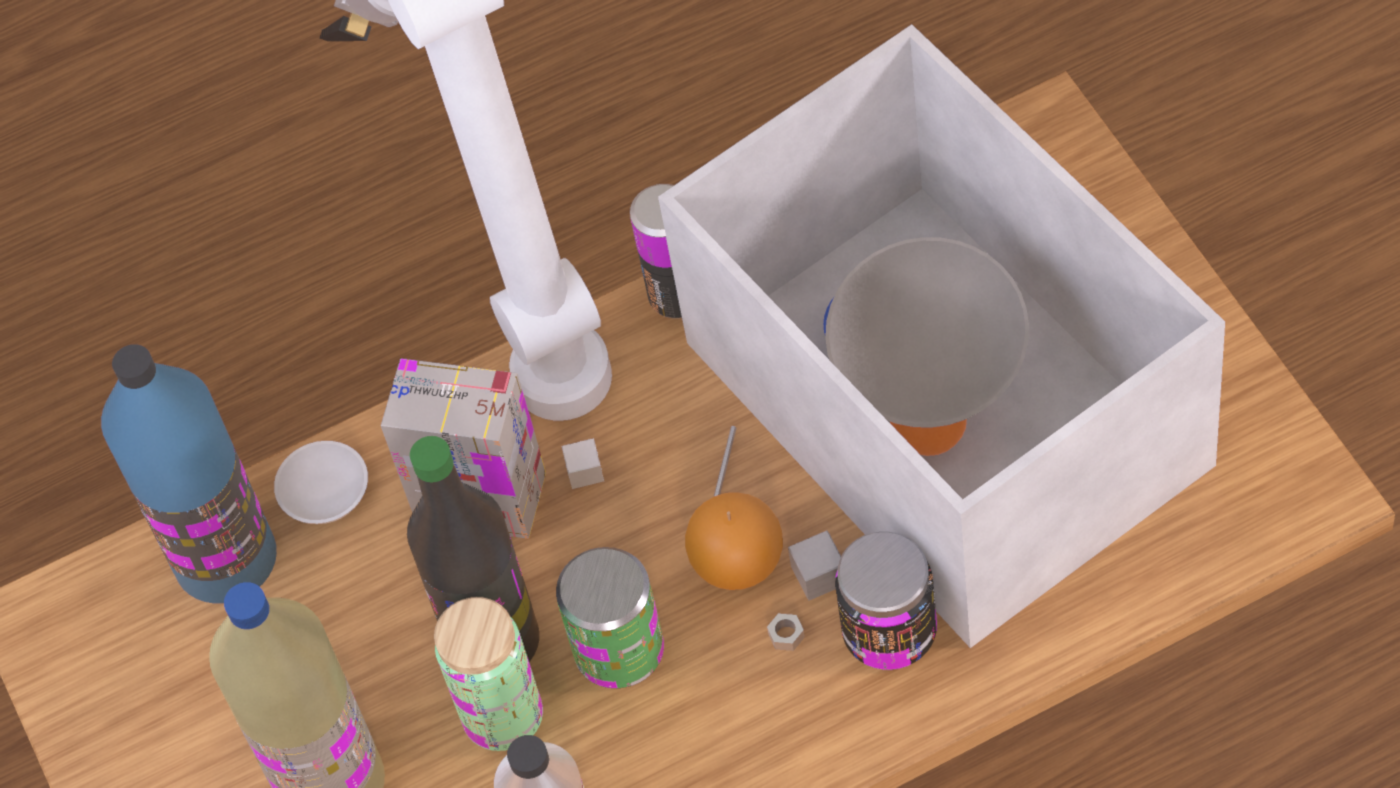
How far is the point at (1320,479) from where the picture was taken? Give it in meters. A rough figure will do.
2.6 metres
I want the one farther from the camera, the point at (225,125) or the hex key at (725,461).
The point at (225,125)
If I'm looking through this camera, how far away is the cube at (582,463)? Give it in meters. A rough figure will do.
2.7 metres
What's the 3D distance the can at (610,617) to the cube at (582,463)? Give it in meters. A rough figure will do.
0.2 metres
